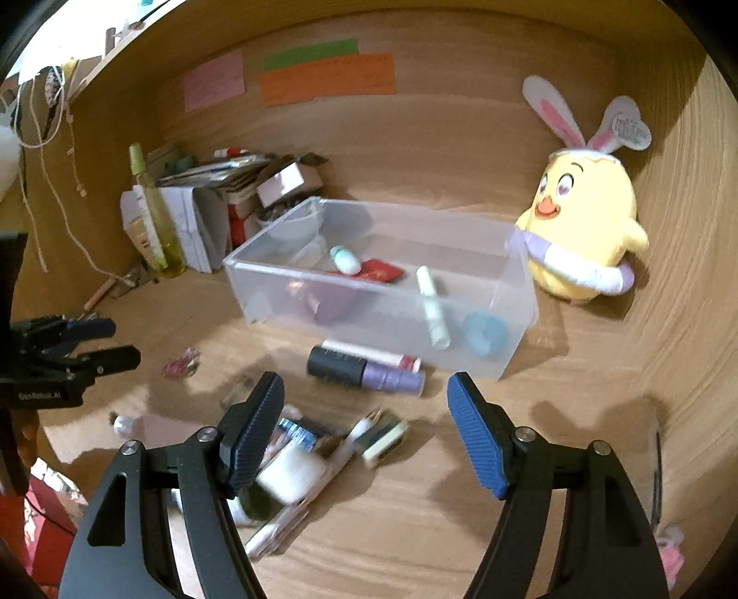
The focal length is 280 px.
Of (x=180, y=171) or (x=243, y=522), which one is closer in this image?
(x=243, y=522)

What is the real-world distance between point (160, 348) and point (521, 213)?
0.504 meters

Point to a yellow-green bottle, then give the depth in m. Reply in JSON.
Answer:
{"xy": [159, 231], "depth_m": 0.329}

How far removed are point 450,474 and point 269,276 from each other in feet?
0.670

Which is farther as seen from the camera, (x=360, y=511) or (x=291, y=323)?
(x=291, y=323)

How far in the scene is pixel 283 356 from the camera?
24.8cm

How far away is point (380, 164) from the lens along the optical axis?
376 millimetres

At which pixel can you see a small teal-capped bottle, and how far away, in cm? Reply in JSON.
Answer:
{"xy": [345, 259], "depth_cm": 32.8}

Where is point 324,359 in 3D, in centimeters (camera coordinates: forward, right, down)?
(21.2, -2.9, 4.1)

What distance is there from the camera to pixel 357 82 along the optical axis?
0.993 ft

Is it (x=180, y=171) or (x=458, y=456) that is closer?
(x=458, y=456)

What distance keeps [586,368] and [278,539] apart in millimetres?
288

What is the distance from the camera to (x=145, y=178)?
27.9 centimetres

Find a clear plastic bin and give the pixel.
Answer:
[517, 318]

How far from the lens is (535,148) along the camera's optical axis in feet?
0.954

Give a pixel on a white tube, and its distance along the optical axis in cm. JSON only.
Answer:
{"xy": [434, 309], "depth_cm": 18.8}

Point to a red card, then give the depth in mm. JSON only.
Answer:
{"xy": [381, 271], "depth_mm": 328}

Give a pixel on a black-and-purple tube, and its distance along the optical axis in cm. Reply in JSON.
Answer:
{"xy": [365, 371], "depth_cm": 20.5}

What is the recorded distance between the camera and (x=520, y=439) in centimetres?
6.8

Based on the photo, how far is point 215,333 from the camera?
27.5 cm

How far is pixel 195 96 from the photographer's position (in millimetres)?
345

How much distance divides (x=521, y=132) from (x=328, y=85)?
275mm

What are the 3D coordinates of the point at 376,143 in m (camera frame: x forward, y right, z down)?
(0.357, 0.018, -0.230)
